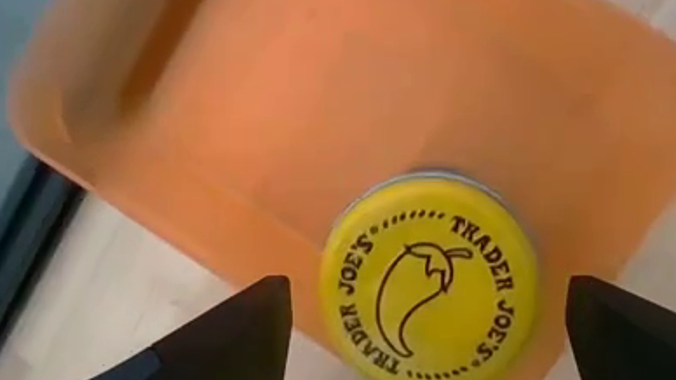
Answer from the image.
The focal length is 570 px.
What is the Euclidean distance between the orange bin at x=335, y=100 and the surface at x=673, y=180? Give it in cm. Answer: 13.5
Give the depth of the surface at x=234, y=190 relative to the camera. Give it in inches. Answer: 9.3
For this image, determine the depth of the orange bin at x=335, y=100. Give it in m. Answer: 0.228
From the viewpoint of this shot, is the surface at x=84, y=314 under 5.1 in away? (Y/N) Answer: N
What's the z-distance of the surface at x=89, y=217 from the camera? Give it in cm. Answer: 25.3
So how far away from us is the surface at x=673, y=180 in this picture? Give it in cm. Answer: 20.8
